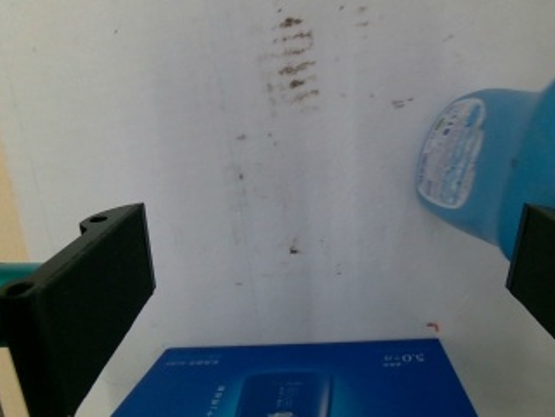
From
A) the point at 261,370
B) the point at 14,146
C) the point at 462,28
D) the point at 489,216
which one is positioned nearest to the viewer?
the point at 489,216

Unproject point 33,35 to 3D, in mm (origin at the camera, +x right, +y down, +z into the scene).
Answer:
(-196, -139, 311)

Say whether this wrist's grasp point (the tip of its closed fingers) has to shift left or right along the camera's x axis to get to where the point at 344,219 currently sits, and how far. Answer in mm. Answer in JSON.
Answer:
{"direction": "right", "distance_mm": 40}

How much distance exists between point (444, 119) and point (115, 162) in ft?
0.861

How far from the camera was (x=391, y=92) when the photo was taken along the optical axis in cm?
28.4

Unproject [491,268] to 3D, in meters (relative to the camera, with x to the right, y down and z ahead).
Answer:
(0.176, 0.049, 0.300)

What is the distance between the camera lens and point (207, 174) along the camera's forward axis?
0.316 meters

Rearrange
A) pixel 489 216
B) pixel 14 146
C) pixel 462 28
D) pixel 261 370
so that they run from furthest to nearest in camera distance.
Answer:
1. pixel 14 146
2. pixel 261 370
3. pixel 462 28
4. pixel 489 216

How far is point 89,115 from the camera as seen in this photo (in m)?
0.319

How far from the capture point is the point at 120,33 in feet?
0.992

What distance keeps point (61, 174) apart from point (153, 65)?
0.410ft

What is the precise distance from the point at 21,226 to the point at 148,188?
0.413 ft

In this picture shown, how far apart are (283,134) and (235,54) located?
0.235ft

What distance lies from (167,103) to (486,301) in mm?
310

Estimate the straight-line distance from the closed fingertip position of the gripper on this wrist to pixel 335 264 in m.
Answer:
0.210

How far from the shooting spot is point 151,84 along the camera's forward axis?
0.307m

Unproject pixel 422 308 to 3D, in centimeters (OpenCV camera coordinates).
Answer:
(12.4, 8.5, 31.4)

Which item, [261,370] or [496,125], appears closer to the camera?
[496,125]

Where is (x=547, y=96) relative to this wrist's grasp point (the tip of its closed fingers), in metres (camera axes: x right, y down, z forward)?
(0.086, -0.050, 0.023)

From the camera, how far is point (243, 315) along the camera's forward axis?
1.106 feet

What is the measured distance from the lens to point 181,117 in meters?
0.309

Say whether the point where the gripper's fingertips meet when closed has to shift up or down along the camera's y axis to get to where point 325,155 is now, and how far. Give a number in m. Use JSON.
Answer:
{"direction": "up", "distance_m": 0.050}

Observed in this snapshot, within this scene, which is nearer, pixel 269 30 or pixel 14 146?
pixel 269 30

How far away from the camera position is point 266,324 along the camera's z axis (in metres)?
0.336

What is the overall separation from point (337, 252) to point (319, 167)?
73 millimetres

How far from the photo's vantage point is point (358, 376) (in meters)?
0.280
